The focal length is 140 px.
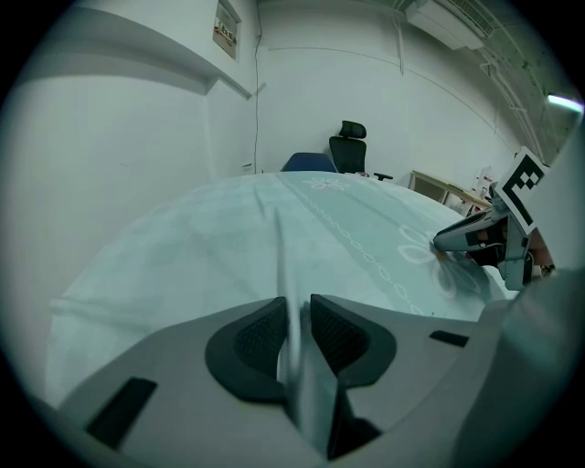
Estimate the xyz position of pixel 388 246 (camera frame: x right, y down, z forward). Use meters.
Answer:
(0.113, 0.017, 0.146)

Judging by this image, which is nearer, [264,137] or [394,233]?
[394,233]

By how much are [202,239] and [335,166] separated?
989 millimetres

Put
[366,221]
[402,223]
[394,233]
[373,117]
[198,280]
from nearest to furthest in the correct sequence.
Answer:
[198,280]
[394,233]
[402,223]
[366,221]
[373,117]

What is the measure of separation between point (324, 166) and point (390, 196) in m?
0.679

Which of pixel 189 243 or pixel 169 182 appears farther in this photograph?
pixel 169 182

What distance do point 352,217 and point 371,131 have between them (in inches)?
69.12

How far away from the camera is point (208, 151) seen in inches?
33.86

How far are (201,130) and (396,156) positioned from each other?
6.842 ft

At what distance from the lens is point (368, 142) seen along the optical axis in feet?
4.476

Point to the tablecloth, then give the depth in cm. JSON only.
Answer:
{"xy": [229, 248], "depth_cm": 16.9}

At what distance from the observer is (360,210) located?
0.257 meters

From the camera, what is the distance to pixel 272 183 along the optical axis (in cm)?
42.0

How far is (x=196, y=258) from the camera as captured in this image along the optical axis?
15.2cm

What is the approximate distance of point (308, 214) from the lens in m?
0.243

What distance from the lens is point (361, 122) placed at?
1.243m

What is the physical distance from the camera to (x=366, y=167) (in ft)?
5.049

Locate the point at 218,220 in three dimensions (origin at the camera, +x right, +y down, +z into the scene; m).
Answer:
(-0.132, -0.020, 0.226)
